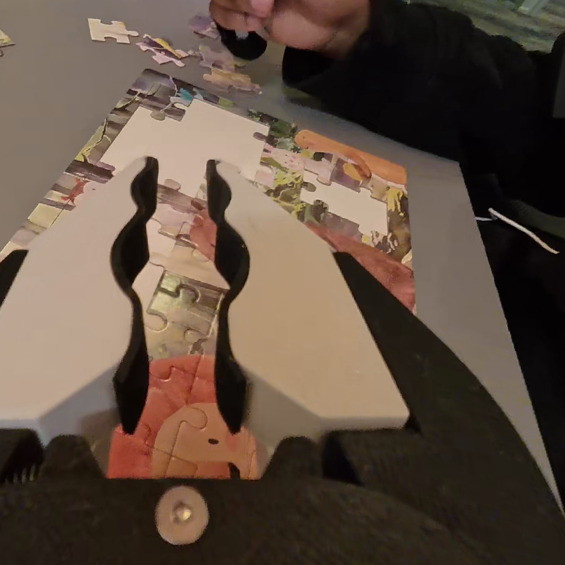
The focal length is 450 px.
- What's the camera's distance to the partly built jigsaw puzzle at 336,197? (in cm)
= 31.1
- Depth reading at point 511,2? (in cm)
= 372.4
- How far into the scene is point 179,40, counting from the camera? (in cm)
= 35.3
- depth of point 342,419
(in cm)
= 7.1
- How far does point 337,161 lie from the point of view of this shot? (in cm)
= 33.6
